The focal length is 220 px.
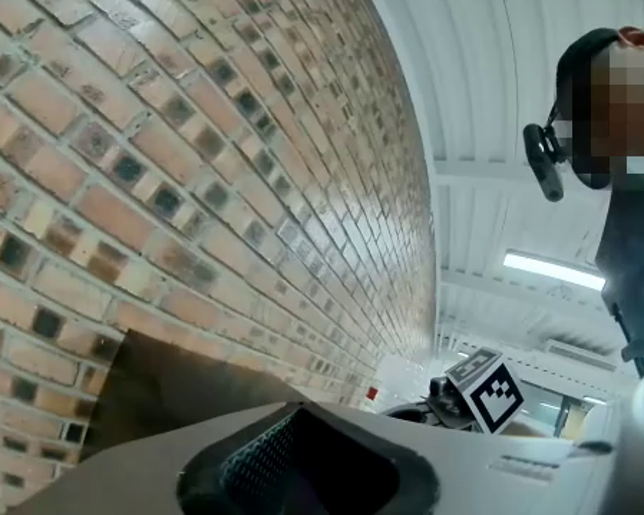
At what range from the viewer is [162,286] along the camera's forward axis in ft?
0.942

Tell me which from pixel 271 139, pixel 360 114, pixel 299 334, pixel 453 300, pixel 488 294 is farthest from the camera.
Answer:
pixel 453 300

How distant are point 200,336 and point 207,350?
0.038 m

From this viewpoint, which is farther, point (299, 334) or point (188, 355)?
point (299, 334)

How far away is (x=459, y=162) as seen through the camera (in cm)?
163.8

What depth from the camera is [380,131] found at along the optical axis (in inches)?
31.39

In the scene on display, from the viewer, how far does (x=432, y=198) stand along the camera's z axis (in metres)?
1.624

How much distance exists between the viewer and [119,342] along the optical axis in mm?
231

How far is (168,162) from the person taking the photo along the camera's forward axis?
27.2 centimetres

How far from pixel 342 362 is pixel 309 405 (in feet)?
2.741

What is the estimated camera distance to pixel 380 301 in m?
1.054

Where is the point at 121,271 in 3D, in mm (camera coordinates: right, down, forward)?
(-287, 12, 234)

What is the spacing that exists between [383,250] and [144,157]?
0.899 m

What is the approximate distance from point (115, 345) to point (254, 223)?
13.01 inches

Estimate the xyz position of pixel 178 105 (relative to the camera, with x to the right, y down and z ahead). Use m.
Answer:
(-0.213, -0.249, 0.265)

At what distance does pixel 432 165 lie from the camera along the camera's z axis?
151.2cm

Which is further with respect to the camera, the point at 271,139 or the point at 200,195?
the point at 271,139
